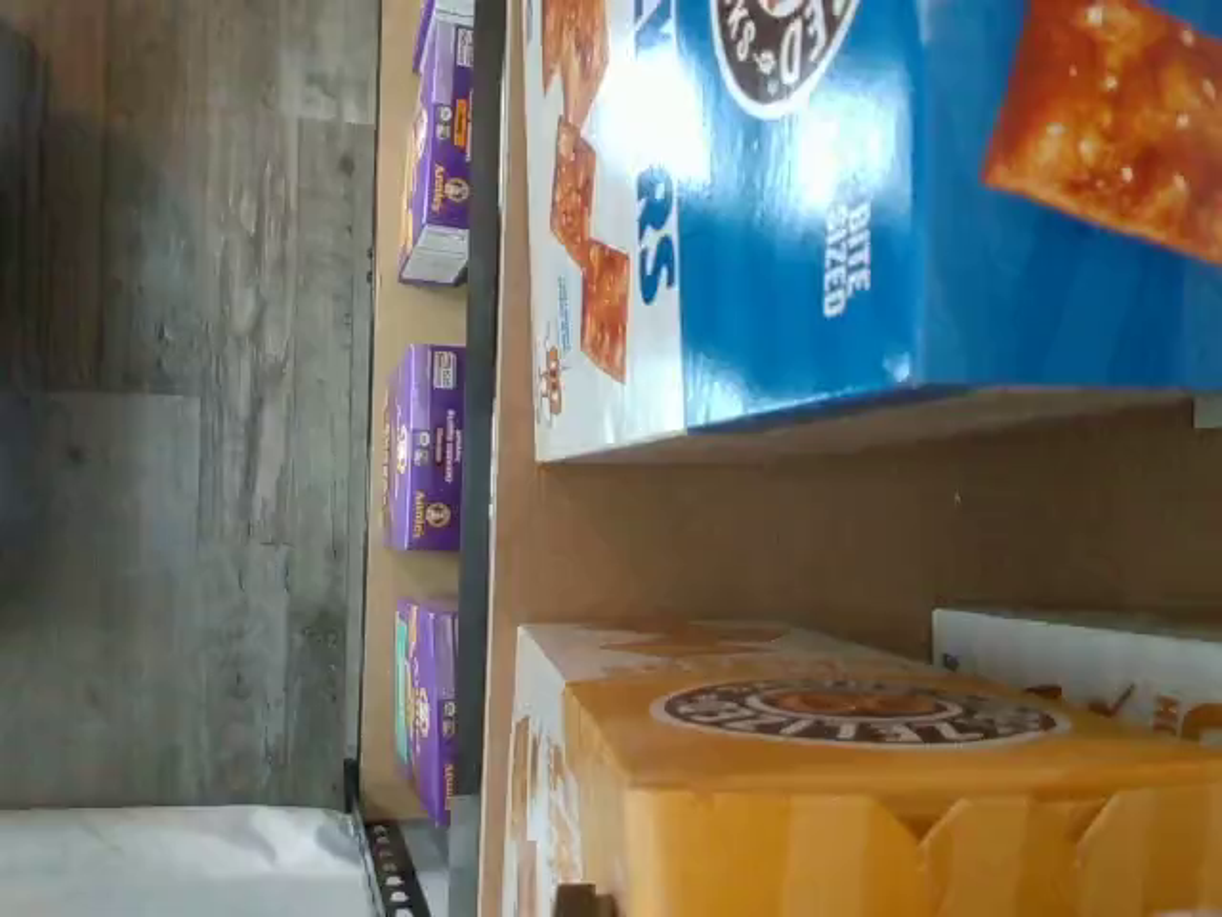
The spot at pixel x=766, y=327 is 170 mm above the shelf.
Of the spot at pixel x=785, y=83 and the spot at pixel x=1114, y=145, the spot at pixel x=1114, y=145 is higher.
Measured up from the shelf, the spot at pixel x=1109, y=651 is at 84 mm.
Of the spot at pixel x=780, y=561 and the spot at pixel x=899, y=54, the spot at pixel x=899, y=54 is higher.
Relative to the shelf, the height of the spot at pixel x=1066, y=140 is 217 mm.
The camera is 321 mm above the shelf.
